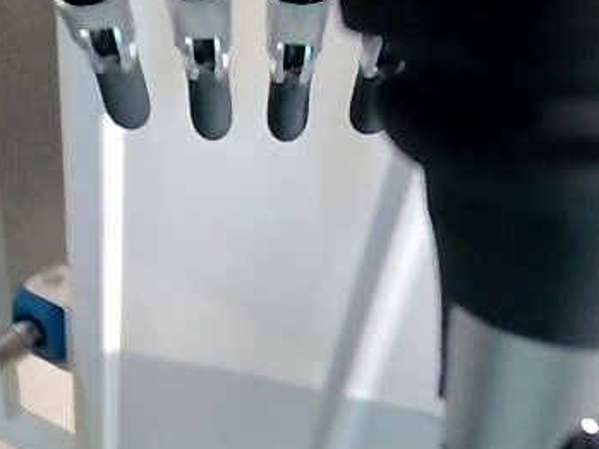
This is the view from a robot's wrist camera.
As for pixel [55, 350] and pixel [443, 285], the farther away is pixel [55, 350].
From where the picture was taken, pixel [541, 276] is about 0.059 metres away.
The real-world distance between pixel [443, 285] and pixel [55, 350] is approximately 0.326 metres.
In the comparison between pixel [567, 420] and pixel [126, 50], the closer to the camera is pixel [567, 420].
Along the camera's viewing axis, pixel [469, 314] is 0.068 metres out.
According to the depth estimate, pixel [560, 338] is 0.062 metres from the camera.
